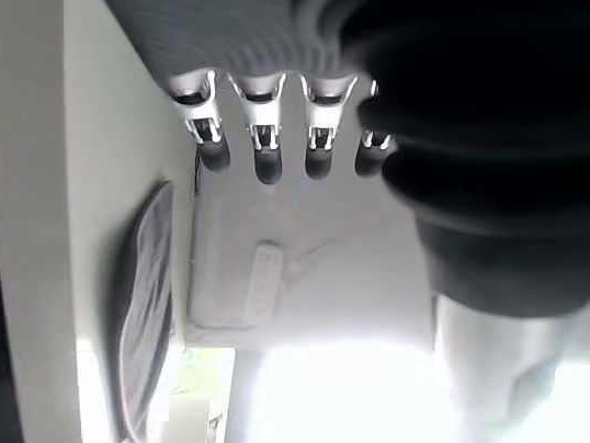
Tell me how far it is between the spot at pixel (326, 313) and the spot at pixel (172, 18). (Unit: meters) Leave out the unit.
0.823
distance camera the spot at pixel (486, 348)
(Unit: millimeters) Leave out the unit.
71
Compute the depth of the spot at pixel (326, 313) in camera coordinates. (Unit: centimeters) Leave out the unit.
84.5
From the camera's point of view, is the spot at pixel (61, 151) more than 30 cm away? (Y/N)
N
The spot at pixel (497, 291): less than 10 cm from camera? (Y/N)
Y
